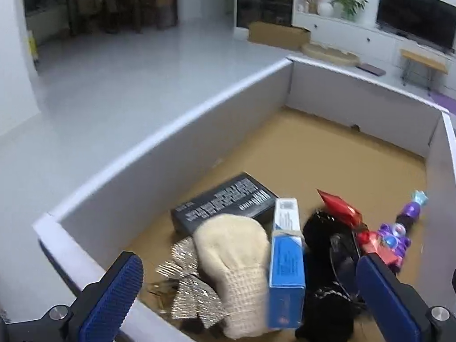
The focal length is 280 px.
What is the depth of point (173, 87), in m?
1.782
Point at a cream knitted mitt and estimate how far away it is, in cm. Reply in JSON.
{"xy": [232, 244], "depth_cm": 20.3}
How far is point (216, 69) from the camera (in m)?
2.072
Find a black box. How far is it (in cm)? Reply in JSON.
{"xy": [242, 196], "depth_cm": 28.4}
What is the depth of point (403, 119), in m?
0.431
